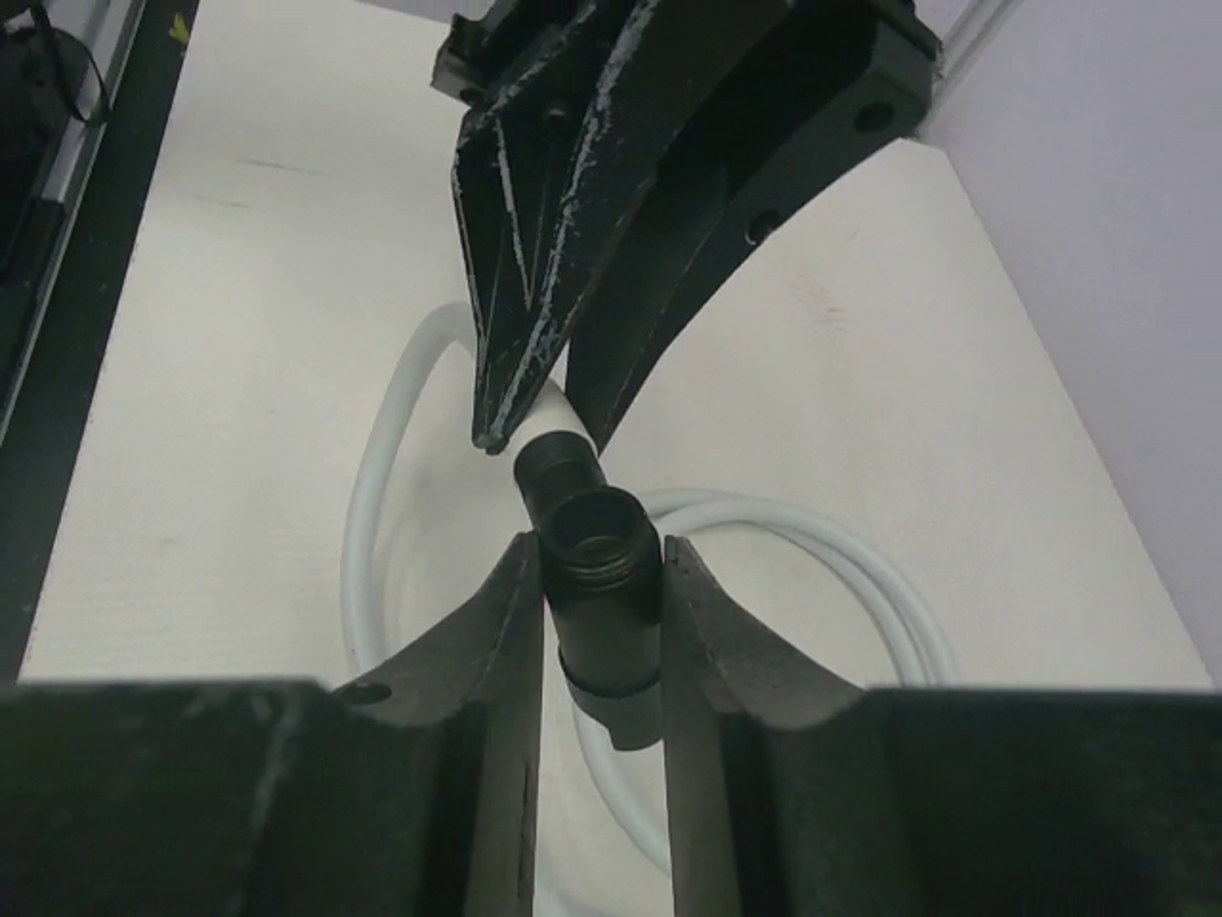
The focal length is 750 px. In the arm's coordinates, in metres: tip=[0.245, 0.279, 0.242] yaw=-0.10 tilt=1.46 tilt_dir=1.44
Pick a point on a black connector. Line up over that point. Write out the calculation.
Black connector: at (600, 553)
Spot straight below the gripper: (606, 556)
Offset right in the image ≈ -0.004 m
Offset up in the image ≈ -0.005 m
Image right, in the arm's axes = (cos(yaw), sin(yaw)) = (cos(-0.10), sin(-0.10)) = (0.995, -0.100)
Image up, in the arm's axes = (-sin(yaw), cos(yaw)) = (0.100, 0.995)
Move = offset right × image right + offset up × image up = -0.004 × (0.995, -0.100) + (-0.005) × (0.100, 0.995) = (-0.004, -0.005) m
New position = tip + move = (0.245, 0.279) + (-0.004, -0.005) = (0.241, 0.274) m
Length of the move = √((-0.004)² + (-0.005)²) = 0.006 m
Lined up to begin with (within 0.02 m)? 0.006 < 0.02, so yes
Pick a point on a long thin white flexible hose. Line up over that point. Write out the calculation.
Long thin white flexible hose: at (923, 658)
Spot straight below the gripper: (606, 556)
Offset right in the image ≈ 0.265 m
Offset up in the image ≈ 0.077 m (measured in the arm's xy plane; from this camera angle, the point appears below the landing spot)
Image right, in the arm's axes = (cos(yaw), sin(yaw)) = (cos(-0.10), sin(-0.10)) = (0.995, -0.100)
Image up, in the arm's axes = (-sin(yaw), cos(yaw)) = (0.100, 0.995)
Move = offset right × image right + offset up × image up = 0.265 × (0.995, -0.100) + 0.077 × (0.100, 0.995) = (0.271, 0.050) m
New position = tip + move = (0.245, 0.279) + (0.271, 0.050) = (0.516, 0.329) m
Length of the move = √(0.271² + 0.050²) = 0.276 m
Lined up to begin with (within 0.02 m)? 0.276 ≥ 0.02, so no
